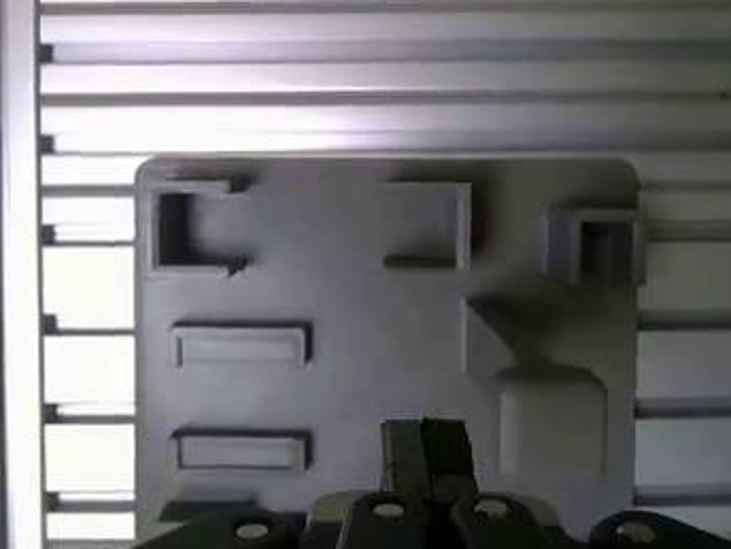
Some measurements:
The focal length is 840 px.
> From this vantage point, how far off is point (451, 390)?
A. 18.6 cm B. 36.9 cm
B
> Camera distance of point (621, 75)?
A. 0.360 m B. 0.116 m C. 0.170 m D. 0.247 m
A
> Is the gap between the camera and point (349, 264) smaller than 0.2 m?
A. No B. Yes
A
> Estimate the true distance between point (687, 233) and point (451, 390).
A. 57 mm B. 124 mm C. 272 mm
B
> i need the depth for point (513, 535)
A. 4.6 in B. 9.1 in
A
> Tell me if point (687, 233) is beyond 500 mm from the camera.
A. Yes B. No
B
